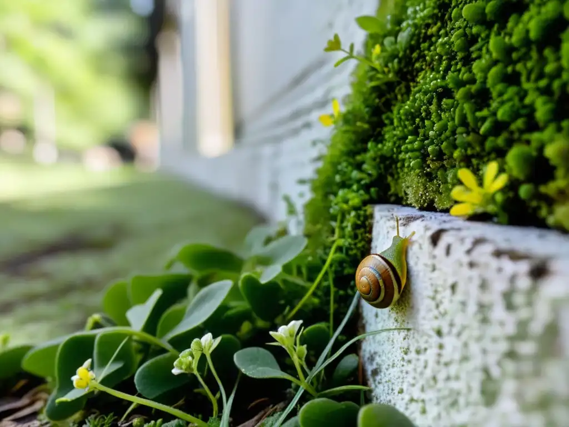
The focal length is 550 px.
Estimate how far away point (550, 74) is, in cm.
15.1
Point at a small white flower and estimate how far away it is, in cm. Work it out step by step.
Pixel: (287, 333)
Endpoints: (277, 341), (302, 321)
Span in the image = sqrt((302 - 277)**2 + (341 - 321)**2) = 32 px
Actual span ~ 1.1 cm
Depth = focal length * actual span / span in the image = 550 * 1.1 / 32 = 18.9 cm
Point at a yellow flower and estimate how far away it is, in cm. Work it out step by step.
Pixel: (476, 192)
Endpoints: (450, 214), (497, 172)
Span in the image = sqrt((497 - 450)**2 + (214 - 172)**2) = 63 px
Actual span ~ 1.8 cm
Depth = focal length * actual span / span in the image = 550 * 1.8 / 63 = 15.7 cm
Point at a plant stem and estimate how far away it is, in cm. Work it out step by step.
Pixel: (315, 282)
Endpoints: (289, 320), (338, 242)
Span in the image = sqrt((338 - 289)**2 + (320 - 242)**2) = 92 px
Actual span ~ 3.7 cm
Depth = focal length * actual span / span in the image = 550 * 3.7 / 92 = 22.1 cm
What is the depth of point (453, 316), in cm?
15.4
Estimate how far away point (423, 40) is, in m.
0.214
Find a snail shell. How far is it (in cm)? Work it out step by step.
Pixel: (378, 281)
Endpoints: (367, 256), (389, 306)
Span in the image = sqrt((389 - 367)**2 + (306 - 256)**2) = 55 px
Actual span ~ 1.8 cm
Depth = focal length * actual span / span in the image = 550 * 1.8 / 55 = 18.0 cm
